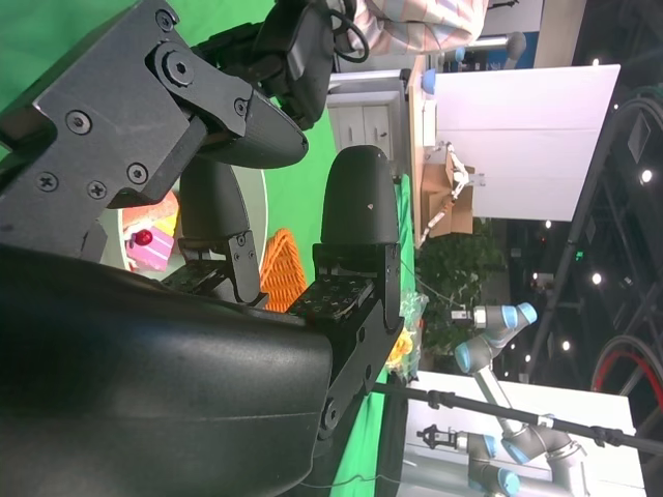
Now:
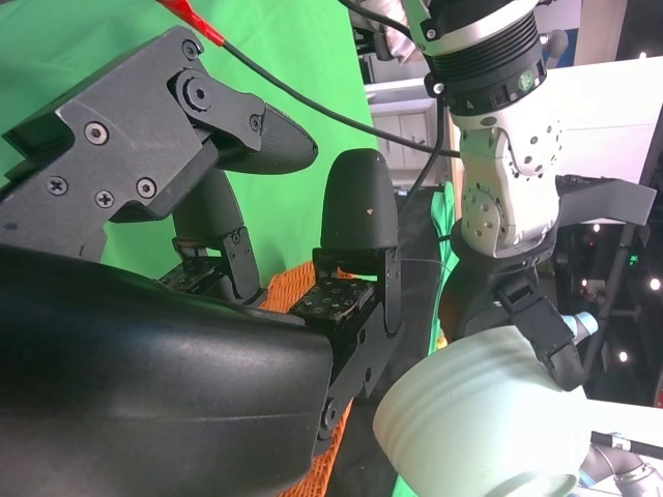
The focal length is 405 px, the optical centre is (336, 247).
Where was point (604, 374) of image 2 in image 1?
[549, 362]
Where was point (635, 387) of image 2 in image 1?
[575, 374]
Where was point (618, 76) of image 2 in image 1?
[570, 81]
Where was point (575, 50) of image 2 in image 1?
[535, 51]
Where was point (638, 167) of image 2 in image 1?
[583, 169]
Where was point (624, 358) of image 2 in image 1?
[566, 347]
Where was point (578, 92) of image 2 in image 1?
[533, 94]
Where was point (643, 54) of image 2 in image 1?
[596, 61]
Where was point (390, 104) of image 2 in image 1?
[354, 94]
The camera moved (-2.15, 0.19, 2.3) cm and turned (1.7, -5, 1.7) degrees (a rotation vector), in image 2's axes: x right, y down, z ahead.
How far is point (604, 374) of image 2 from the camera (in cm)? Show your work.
Same point in image 1: (549, 362)
Lens distortion: small
With the camera's turn undone = (549, 362) rotated by (-1.7, 5, -1.7) degrees = (602, 374)
Shift in x = 602 - 604 = -2 px, too small to triangulate
Depth ≈ 500.3 cm
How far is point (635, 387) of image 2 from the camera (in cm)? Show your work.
Same point in image 1: (575, 374)
Lens distortion: small
With the camera's turn undone = (575, 374) rotated by (-1.7, 5, -1.7) degrees = (632, 387)
Shift in x = 632 - 635 = -3 px, too small to triangulate
Depth ≈ 481.5 cm
